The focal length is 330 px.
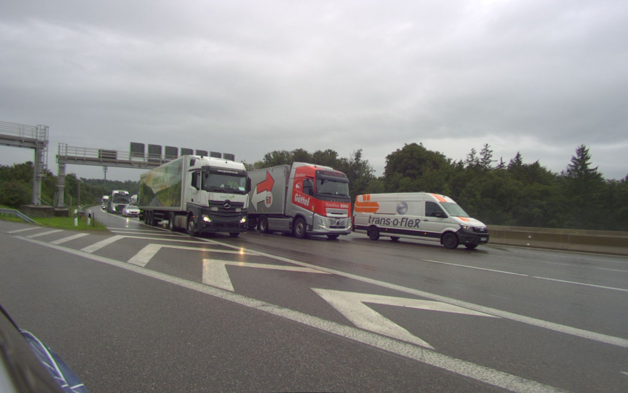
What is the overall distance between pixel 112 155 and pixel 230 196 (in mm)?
28192

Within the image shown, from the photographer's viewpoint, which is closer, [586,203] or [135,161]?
[135,161]

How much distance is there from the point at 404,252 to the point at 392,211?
7.06ft

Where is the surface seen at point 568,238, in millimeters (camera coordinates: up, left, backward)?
(-2119, -13234, -16631)

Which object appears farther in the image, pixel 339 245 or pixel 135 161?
pixel 135 161

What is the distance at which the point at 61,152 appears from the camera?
113 feet

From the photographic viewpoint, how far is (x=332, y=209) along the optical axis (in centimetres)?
1644

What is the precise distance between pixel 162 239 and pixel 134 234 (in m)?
2.62

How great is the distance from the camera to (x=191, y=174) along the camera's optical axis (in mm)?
16025

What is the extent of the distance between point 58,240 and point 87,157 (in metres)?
28.4

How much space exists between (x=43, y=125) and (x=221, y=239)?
23.7 metres

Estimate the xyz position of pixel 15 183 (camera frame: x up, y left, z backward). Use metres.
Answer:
(1.45, 36.83, -40.89)

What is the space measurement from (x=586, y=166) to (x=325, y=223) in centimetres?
8011

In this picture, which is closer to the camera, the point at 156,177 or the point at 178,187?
the point at 178,187

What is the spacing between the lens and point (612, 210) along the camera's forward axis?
231ft

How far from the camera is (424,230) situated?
1528 centimetres

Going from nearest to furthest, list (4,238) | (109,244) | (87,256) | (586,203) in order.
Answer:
(87,256) < (109,244) < (4,238) < (586,203)

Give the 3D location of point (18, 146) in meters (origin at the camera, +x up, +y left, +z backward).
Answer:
(3.86, 23.83, -26.77)

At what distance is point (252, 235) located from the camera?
1573 cm

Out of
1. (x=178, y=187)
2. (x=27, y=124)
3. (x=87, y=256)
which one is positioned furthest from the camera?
(x=27, y=124)

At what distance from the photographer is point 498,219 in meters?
75.4

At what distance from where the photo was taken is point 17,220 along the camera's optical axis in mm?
23078

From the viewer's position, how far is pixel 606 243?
15456mm
